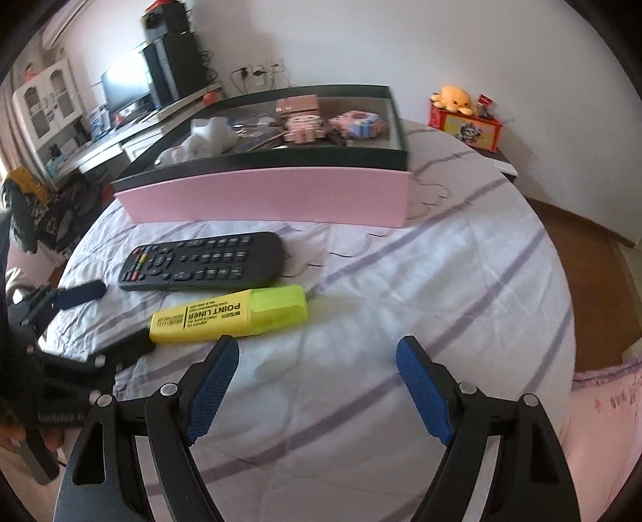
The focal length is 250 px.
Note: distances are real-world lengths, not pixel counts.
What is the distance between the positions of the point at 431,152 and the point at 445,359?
22.2 centimetres

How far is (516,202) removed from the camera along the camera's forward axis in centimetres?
17.1

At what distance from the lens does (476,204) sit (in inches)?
6.76

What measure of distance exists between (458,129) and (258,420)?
3.921 feet

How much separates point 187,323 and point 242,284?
0.040 m

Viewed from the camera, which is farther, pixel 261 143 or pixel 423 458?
pixel 261 143

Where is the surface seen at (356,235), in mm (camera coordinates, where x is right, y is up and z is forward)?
(27, 27, 165)

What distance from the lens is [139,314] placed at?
0.146 m

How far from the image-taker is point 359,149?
0.421ft

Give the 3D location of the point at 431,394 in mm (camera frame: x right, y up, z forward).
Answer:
(40, -42, 73)

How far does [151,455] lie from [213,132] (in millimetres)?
301

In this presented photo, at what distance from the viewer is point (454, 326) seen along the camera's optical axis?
0.116 m

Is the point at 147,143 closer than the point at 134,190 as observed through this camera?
No

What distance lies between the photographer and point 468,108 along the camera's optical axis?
2.376 ft

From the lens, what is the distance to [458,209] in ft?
0.557

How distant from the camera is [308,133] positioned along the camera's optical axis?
23.6 cm

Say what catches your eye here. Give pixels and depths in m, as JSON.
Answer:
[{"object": "chunky yellow highlighter marker", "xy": [229, 313], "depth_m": 0.127}, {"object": "white striped bedsheet", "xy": [421, 281], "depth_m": 0.136}, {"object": "white plush toy", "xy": [209, 139], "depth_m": 0.233}, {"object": "pastel cube", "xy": [361, 125], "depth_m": 0.237}]

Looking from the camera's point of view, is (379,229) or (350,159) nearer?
(350,159)
